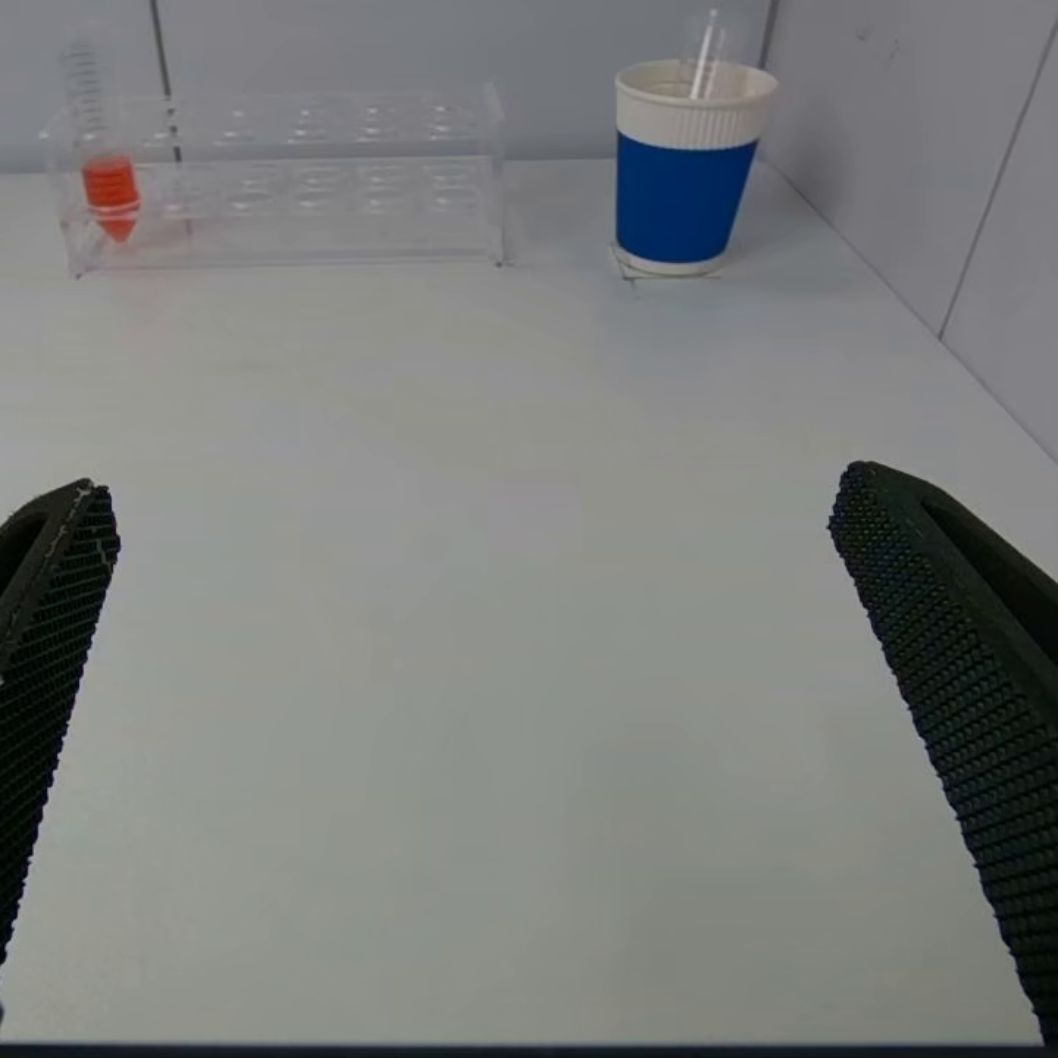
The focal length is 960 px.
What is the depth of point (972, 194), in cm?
41.6
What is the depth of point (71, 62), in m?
0.616
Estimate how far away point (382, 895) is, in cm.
23.3
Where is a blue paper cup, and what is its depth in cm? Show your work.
Position in the image: (684, 137)
Edges: (696, 99), (696, 274)
Apparent span = 274 - 99 = 175 px
True span: about 8.8 cm
Distance from the camera = focal length * true span / apparent span = 960 * 8.8 / 175 = 48.3 cm
